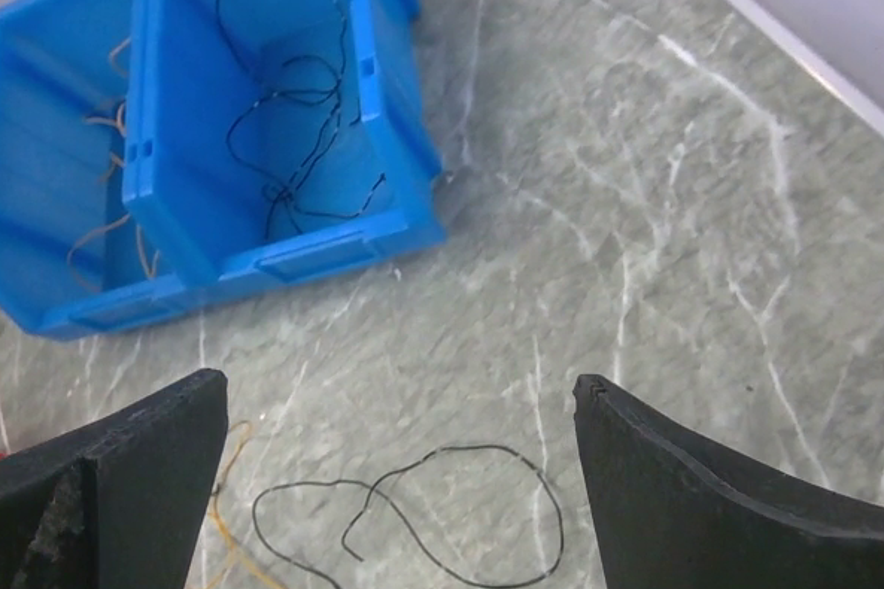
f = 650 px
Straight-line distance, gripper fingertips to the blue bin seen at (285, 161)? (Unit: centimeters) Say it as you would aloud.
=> Thirty-six centimetres
